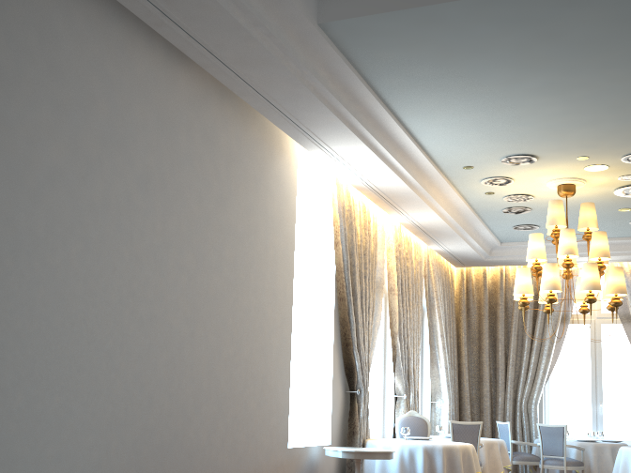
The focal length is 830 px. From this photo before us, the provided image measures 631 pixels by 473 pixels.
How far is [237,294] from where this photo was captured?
805cm

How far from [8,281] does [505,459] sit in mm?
9704

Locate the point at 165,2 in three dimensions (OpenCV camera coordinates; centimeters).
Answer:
(-108, -168, 602)

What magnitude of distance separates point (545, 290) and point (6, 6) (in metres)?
7.68

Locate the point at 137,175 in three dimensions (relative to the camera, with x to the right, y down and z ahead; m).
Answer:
(-1.40, -0.49, 6.52)

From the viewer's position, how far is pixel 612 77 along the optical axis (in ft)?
25.9

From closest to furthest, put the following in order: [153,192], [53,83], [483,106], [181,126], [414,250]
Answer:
[53,83]
[153,192]
[181,126]
[483,106]
[414,250]

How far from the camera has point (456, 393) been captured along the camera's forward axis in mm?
15922

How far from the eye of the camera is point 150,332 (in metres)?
6.57

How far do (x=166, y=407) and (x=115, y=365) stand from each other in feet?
2.72

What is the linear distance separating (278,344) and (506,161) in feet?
12.4

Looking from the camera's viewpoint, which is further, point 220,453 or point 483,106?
point 483,106

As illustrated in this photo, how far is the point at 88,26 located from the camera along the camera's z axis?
602 centimetres

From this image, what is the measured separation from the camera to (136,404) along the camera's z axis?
20.8 feet

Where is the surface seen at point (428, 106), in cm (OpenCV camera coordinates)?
(115, -133, 872)

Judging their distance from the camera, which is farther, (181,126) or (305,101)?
(305,101)

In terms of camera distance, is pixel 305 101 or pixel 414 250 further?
pixel 414 250

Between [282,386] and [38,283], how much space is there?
413 cm

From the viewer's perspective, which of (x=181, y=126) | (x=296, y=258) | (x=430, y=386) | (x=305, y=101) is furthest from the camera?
(x=430, y=386)

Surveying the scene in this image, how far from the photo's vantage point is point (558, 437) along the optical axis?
43.2 ft

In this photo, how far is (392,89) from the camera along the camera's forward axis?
8.28 metres

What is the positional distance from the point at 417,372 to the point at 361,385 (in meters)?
2.74

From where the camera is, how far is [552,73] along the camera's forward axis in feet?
25.7
